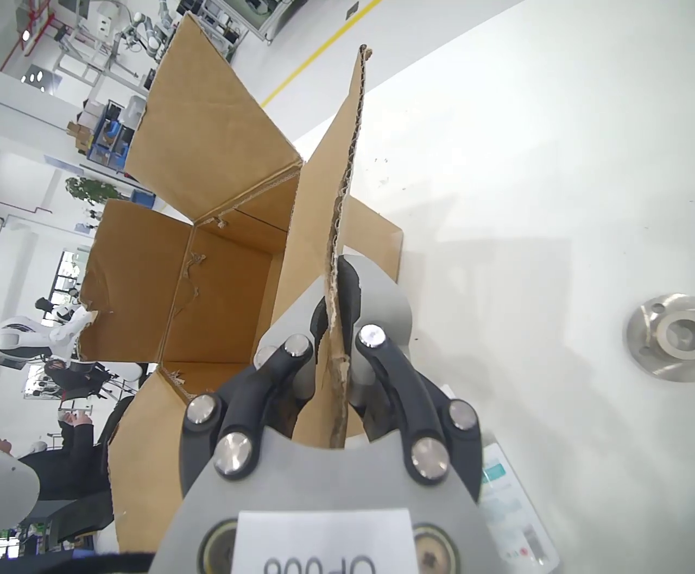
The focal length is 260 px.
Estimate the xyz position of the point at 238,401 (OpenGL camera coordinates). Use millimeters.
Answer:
(-27, -33, -70)

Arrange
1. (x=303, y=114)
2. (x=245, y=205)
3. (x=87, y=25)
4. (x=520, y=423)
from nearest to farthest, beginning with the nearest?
(x=520, y=423) → (x=245, y=205) → (x=303, y=114) → (x=87, y=25)

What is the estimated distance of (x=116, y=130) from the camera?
4.796m

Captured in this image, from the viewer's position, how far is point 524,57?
0.252 meters

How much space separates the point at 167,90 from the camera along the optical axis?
0.214m

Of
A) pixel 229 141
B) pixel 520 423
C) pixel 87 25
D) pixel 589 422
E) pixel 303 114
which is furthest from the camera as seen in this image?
pixel 87 25

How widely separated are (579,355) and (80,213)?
763.9 centimetres

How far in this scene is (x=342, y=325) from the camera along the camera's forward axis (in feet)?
0.354

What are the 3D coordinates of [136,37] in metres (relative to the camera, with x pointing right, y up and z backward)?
(-3.195, 3.883, -3.784)

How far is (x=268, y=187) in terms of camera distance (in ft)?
0.953

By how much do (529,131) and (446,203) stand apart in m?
0.102

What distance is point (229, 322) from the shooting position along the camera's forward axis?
45.1 cm

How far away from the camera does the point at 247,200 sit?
31.9 cm

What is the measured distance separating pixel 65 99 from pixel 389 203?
286.80 inches

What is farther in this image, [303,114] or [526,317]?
[303,114]

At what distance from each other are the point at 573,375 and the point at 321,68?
2.422 m

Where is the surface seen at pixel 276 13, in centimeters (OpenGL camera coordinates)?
(-63.1, 283.3, -258.9)

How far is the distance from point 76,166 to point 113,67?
2035mm

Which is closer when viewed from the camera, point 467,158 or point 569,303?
point 569,303

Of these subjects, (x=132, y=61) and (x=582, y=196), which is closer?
(x=582, y=196)

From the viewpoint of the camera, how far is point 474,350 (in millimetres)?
235

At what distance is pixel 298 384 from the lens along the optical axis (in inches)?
3.36

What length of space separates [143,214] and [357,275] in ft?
1.319
